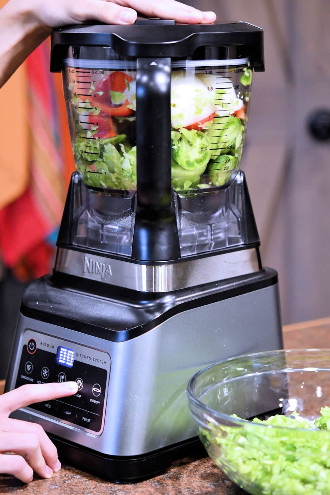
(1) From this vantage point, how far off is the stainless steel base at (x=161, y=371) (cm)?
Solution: about 85.4 cm
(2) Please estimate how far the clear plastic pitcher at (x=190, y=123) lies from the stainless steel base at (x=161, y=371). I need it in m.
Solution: about 0.225 m
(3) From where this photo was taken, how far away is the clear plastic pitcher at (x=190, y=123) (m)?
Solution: about 0.874 m
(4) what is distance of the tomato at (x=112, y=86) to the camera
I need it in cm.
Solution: about 87.8 cm
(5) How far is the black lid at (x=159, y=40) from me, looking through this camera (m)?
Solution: about 0.821 m
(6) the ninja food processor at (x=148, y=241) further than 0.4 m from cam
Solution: yes
